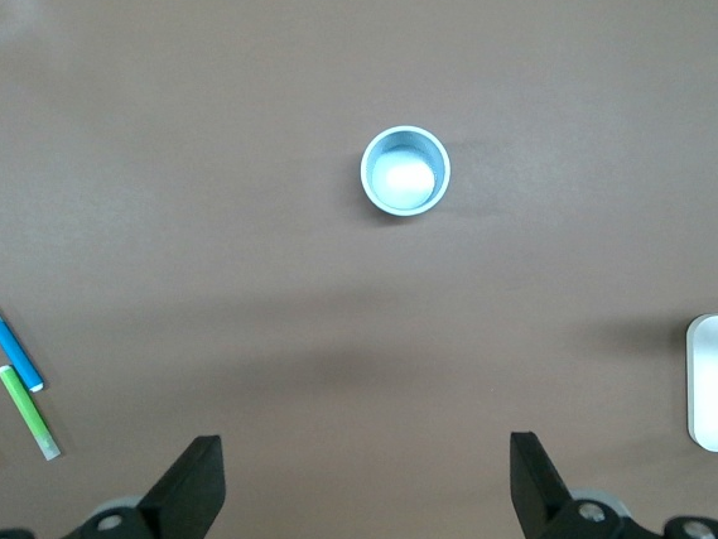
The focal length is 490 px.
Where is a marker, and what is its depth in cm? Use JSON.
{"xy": [8, 374], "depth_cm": 60.6}
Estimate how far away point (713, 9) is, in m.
0.554
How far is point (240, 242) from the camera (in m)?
0.594
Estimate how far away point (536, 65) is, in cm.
56.5
